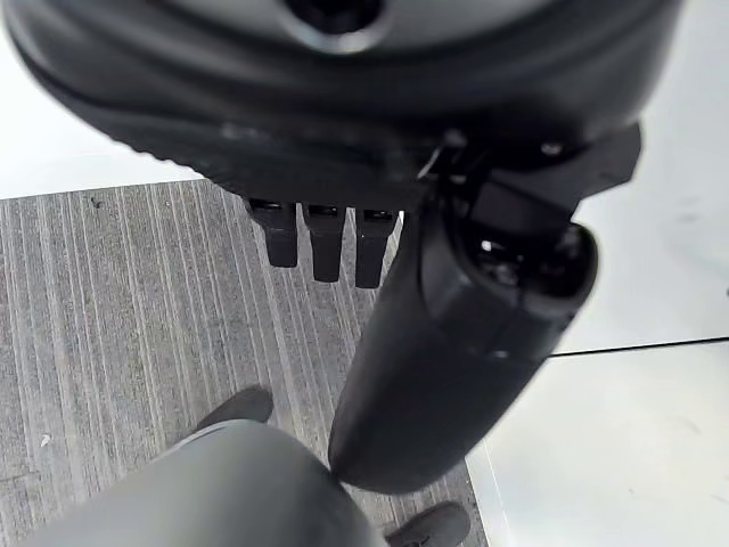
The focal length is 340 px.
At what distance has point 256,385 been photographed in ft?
1.868

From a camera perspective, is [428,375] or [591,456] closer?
[428,375]

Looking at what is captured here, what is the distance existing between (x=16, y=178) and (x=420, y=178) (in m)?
0.761

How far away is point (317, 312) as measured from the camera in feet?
2.027

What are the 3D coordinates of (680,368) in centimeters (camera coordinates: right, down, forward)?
(23.5, 6.3, 26.8)

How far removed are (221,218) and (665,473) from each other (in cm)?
67.3

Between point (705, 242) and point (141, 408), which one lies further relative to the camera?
point (141, 408)

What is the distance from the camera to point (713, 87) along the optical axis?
0.203 m

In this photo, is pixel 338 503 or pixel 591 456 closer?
pixel 338 503

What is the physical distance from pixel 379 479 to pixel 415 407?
0.030m

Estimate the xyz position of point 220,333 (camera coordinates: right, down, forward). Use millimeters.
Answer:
(-263, 75, 571)

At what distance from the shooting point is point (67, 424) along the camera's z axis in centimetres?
50.3

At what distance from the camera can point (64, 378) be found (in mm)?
511

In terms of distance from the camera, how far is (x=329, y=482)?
0.510 ft

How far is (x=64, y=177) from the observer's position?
1.801ft

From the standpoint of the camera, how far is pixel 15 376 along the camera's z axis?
49.7cm

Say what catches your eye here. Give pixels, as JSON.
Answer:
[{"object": "grey floor", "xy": [103, 296]}]

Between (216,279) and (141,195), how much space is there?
188 mm
